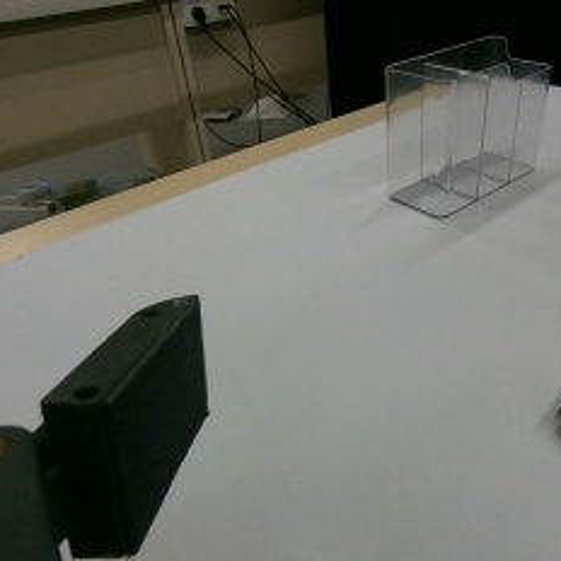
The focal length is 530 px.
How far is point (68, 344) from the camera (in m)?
0.308
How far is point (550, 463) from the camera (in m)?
0.233
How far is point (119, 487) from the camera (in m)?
0.070
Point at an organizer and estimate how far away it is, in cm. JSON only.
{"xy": [465, 93], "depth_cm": 36.7}
